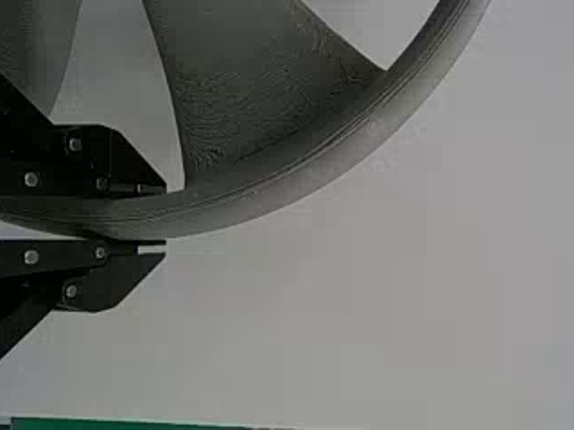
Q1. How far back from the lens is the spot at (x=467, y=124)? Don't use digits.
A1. twenty-four centimetres

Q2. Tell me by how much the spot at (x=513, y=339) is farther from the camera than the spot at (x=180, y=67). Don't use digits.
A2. nine centimetres

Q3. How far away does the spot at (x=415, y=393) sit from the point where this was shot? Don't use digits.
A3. twenty-five centimetres

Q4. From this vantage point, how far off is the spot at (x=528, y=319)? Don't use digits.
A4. twenty-four centimetres

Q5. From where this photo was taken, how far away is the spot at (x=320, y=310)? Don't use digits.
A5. twenty-six centimetres

